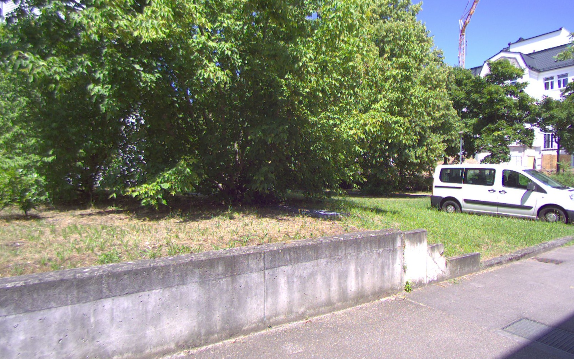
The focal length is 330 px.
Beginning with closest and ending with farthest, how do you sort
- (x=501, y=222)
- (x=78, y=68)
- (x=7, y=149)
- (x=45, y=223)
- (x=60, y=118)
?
(x=45, y=223) → (x=78, y=68) → (x=60, y=118) → (x=7, y=149) → (x=501, y=222)

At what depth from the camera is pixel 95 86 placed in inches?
181

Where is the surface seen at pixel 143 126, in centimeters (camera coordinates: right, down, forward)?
(-227, -81, 525)

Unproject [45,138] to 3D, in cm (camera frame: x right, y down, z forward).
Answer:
(-431, -70, 590)

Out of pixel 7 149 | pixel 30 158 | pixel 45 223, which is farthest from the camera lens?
pixel 7 149

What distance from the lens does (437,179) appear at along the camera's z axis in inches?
504

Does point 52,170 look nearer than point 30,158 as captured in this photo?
No

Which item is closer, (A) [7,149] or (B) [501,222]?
(A) [7,149]

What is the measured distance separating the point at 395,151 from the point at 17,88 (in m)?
17.5

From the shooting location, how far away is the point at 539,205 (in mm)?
10353

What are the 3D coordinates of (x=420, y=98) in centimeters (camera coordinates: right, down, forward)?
(293, -171, 733)

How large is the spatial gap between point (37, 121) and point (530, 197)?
12875mm

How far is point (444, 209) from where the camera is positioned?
11.8m

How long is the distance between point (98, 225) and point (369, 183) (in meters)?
18.7

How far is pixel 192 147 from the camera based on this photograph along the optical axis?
8.79 meters

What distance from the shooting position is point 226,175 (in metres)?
7.60

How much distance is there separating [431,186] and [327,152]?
6.79 meters

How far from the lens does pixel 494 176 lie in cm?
1130

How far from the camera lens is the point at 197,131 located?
6.50 meters

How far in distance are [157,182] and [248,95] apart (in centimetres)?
254

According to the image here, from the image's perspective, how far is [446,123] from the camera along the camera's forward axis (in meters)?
26.3

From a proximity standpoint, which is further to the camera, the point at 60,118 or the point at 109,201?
the point at 109,201

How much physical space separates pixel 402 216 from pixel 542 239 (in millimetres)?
2921
